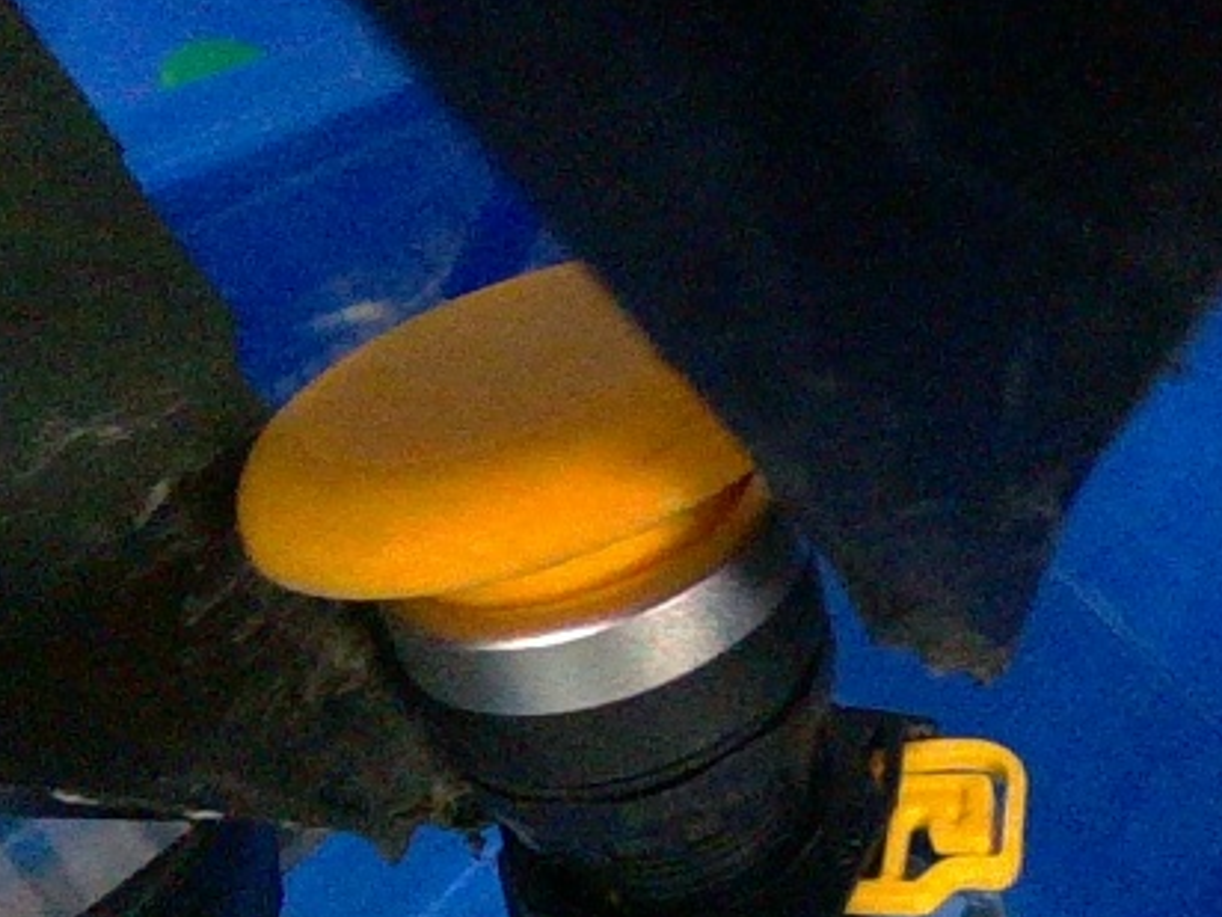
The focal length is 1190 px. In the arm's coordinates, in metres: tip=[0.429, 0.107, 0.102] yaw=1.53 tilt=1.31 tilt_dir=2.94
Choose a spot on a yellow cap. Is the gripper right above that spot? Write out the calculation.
Yellow cap: at (502, 452)
Spot straight below the gripper: (752, 813)
Offset right in the image ≈ -0.037 m
Offset up in the image ≈ -0.004 m
Image right, in the arm's axes = (cos(yaw), sin(yaw)) = (cos(1.53), sin(1.53)) = (0.041, 0.999)
Image up, in the arm's axes = (-sin(yaw), cos(yaw)) = (-0.999, 0.041)
Move = offset right × image right + offset up × image up = -0.037 × (0.041, 0.999) + (-0.004) × (-0.999, 0.041) = (0.002, -0.037) m
New position = tip + move = (0.429, 0.107) + (0.002, -0.037) = (0.431, 0.070) m
Length of the move = √(0.002² + (-0.037)²) = 0.037 m
Lined up (within 0.02 m)? 0.037 ≥ 0.02, so no
